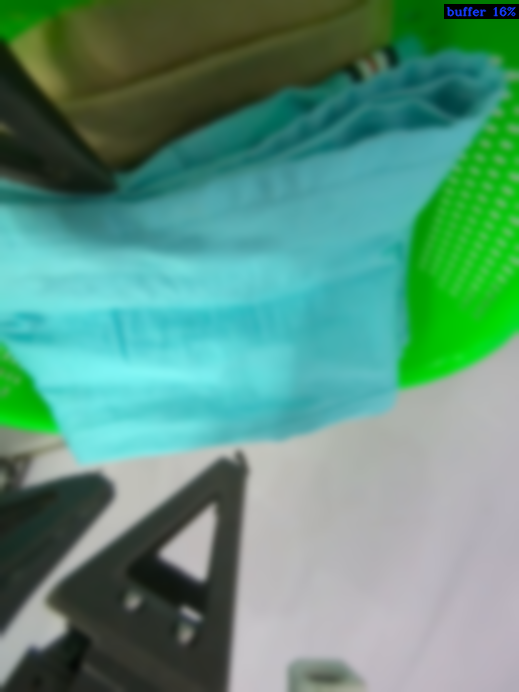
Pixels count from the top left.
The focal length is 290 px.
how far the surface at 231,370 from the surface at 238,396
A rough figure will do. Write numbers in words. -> twenty-two millimetres
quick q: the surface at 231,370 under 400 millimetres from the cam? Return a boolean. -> true
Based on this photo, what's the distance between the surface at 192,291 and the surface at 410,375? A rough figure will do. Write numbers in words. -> two hundred five millimetres
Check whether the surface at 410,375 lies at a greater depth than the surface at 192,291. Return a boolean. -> true
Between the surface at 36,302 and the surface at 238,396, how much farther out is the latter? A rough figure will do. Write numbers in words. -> sixty-seven millimetres
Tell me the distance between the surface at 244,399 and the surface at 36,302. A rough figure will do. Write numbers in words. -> one hundred nineteen millimetres
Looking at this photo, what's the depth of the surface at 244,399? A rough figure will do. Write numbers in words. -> one hundred ninety-five millimetres
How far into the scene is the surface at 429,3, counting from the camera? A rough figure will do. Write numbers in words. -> one hundred forty-two millimetres
